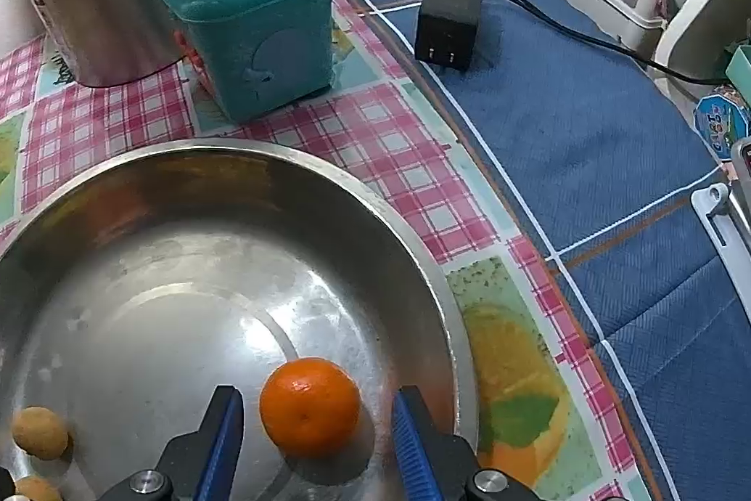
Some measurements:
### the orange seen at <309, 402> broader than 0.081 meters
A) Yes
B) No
B) No

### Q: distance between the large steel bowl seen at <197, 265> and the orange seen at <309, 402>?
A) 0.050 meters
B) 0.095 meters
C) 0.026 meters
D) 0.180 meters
B) 0.095 meters

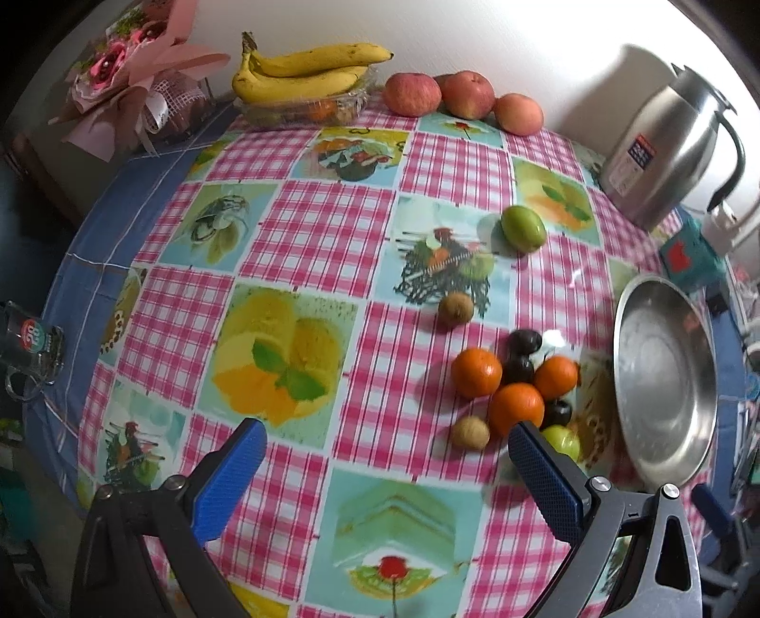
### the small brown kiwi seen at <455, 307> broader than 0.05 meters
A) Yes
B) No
B) No

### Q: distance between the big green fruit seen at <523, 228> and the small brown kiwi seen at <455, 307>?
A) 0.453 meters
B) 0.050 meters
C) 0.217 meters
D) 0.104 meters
D) 0.104 meters

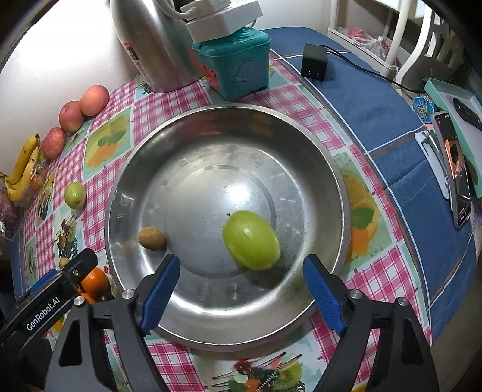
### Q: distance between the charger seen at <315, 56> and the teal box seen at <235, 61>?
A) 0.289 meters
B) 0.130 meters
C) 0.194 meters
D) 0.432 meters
B) 0.130 meters

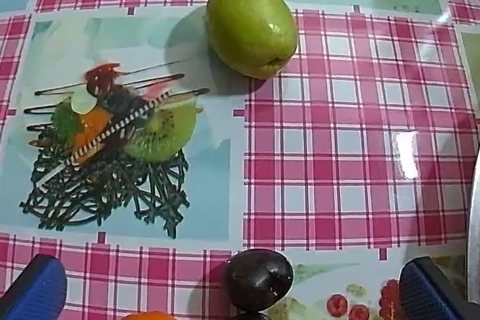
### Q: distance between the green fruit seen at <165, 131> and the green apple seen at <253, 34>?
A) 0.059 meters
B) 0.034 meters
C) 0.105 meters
A) 0.059 meters

